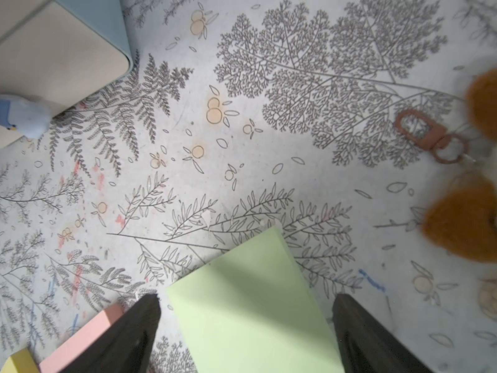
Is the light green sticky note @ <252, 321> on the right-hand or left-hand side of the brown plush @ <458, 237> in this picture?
Left

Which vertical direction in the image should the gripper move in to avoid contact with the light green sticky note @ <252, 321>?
Up

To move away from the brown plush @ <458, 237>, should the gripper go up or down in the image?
Down

